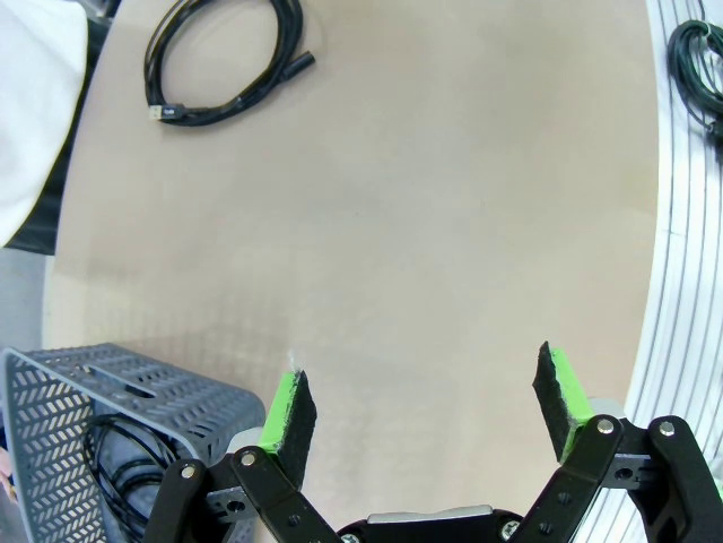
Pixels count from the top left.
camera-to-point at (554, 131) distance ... 0.297 metres
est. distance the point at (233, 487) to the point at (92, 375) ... 0.258 metres
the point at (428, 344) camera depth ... 0.316 metres
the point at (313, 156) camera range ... 0.327 metres
